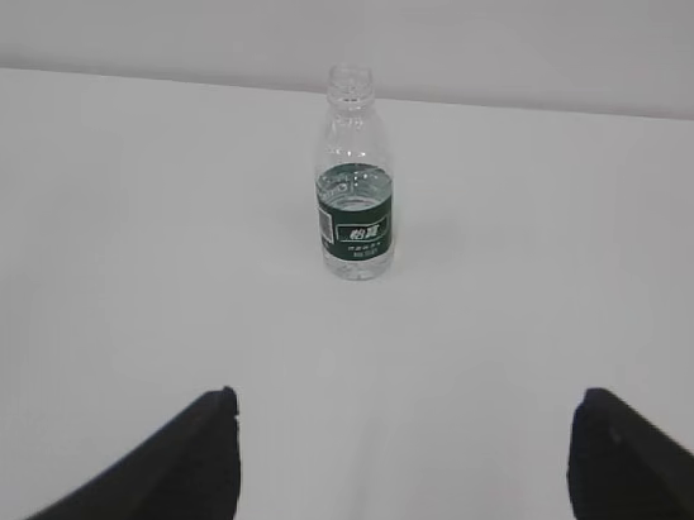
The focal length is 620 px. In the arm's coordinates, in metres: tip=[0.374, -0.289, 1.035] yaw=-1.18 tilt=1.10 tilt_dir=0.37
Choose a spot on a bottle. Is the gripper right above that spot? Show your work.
Bottle: pixel (352, 175)
Where the gripper would land: below the image
Offset right in the image ≈ -0.023 m
Offset up in the image ≈ 0.288 m
Image right, in the arm's axes = (cos(yaw), sin(yaw)) = (cos(-1.18), sin(-1.18)) = (0.381, -0.925)
Image up, in the arm's axes = (-sin(yaw), cos(yaw)) = (0.925, 0.381)
Move = offset right × image right + offset up × image up = -0.023 × (0.381, -0.925) + 0.288 × (0.925, 0.381) = (0.258, 0.131) m
Target = tip + move = (0.374, -0.289) + (0.258, 0.131) = (0.632, -0.158) m
Distance to move = √(0.258² + 0.131²) = 0.289 m
Lined up (within 0.02 m)? 0.289 ≥ 0.02, so no
